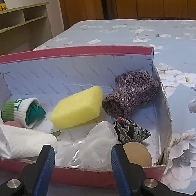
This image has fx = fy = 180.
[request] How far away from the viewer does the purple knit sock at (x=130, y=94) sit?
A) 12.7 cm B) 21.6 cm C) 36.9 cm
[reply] B
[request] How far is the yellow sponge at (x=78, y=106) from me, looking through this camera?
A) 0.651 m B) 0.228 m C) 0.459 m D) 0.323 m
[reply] B
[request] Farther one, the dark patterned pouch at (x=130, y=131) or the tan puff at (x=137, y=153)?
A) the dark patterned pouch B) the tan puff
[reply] A
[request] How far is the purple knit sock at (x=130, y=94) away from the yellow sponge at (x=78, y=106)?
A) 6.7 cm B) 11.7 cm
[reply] A
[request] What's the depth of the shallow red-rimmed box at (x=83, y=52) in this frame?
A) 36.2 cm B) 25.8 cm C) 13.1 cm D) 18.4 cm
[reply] B
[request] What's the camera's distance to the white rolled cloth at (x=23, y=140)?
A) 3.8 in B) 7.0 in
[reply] B
